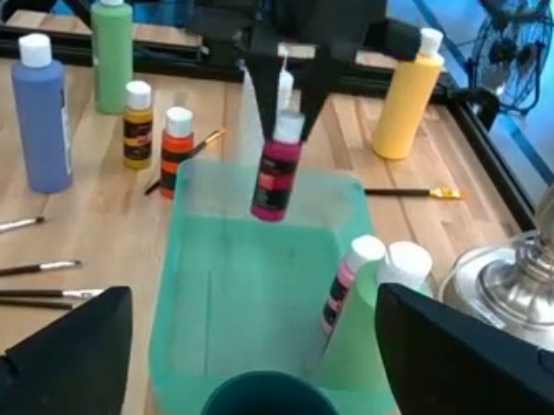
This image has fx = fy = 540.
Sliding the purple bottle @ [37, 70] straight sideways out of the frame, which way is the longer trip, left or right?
right

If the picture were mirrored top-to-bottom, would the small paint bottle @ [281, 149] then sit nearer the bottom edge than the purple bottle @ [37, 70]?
no

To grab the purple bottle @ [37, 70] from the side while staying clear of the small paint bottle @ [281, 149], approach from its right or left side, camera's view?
left

